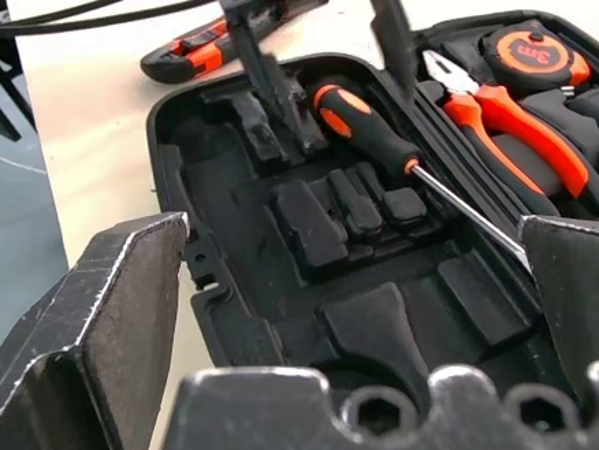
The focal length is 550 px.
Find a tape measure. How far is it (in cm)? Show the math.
Pixel: (527, 56)
Opposite edges: (488, 64), (570, 50)
Size in pixels = sqrt((570 - 488)^2 + (64 - 50)^2) = 83 px
Real size: about 5.5 cm
Distance from the camera = focal length * real size / size in pixels = 550 * 5.5 / 83 = 36.4 cm
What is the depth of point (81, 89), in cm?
36.1
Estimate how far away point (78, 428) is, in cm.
6.0
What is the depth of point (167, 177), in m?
0.273
